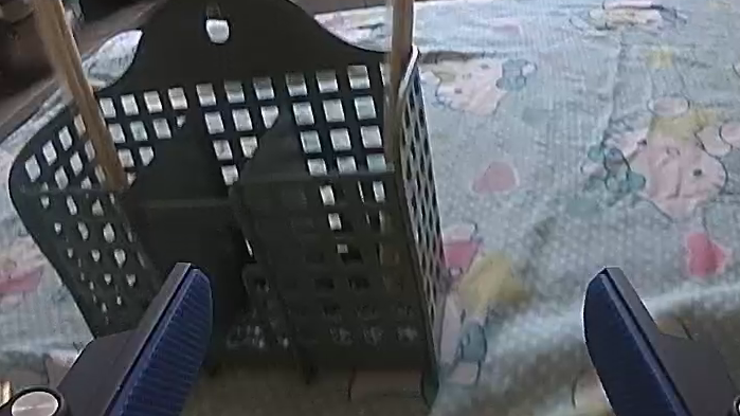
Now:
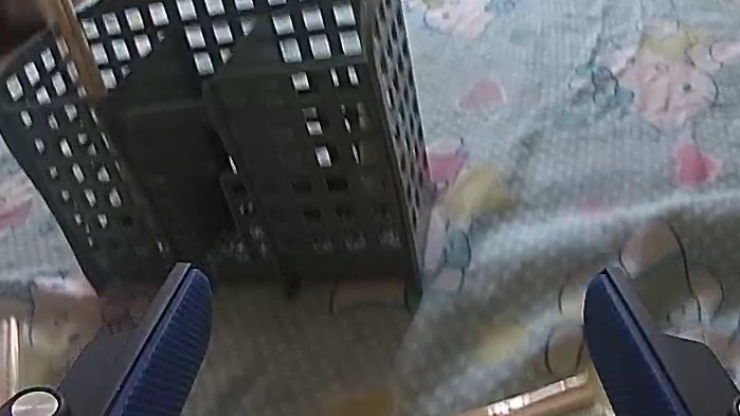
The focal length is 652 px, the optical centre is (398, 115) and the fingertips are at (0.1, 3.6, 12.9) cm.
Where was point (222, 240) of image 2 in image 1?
[239, 323]
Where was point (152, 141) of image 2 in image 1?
[174, 234]
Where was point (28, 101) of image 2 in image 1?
[45, 182]
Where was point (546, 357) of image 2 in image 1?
out of view
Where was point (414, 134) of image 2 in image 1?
[433, 230]
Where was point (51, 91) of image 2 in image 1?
[68, 172]
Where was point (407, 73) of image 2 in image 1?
[427, 170]
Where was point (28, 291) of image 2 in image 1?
[42, 363]
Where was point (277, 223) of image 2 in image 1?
[298, 317]
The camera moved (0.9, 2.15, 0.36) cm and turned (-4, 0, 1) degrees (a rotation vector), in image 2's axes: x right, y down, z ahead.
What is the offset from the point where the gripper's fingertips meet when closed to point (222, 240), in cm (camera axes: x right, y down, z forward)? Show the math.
Same point in image 1: (239, 323)
Lens distortion: too large to triangulate
Depth by eye ≈ 27.9 cm
Right of the camera ≈ -7.8 cm
Down from the camera ≈ 5.6 cm
From the fingertips = (right, down, depth) - fingertips = (-7.8, 5.6, 27.9) - (0.1, 3.6, 12.9) = (-7.9, 2.0, 15.0) cm
Between the fingers? no
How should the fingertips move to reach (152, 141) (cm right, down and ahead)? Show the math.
Same point in image 1: (174, 234)
Lens distortion: too large to triangulate
Depth by eye ≈ 24.5 cm
Right of the camera ≈ -9.7 cm
Down from the camera ≈ 1.0 cm
From the fingertips = (right, down, depth) - fingertips = (-9.7, 1.0, 24.5) - (0.1, 3.6, 12.9) = (-9.8, -2.6, 11.6) cm
Between the fingers? no
